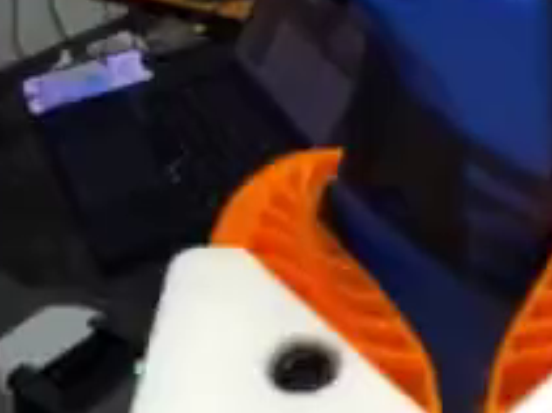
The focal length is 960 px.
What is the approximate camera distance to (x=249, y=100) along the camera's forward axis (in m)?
1.114

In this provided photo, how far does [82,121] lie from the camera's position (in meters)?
1.097

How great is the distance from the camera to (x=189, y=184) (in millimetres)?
979

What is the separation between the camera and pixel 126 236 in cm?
92.8

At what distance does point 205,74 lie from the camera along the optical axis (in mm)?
1172

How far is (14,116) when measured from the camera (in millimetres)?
2838

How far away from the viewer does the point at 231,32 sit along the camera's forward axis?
1.621m

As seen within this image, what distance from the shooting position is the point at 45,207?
246.9cm

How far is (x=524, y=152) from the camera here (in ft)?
0.487
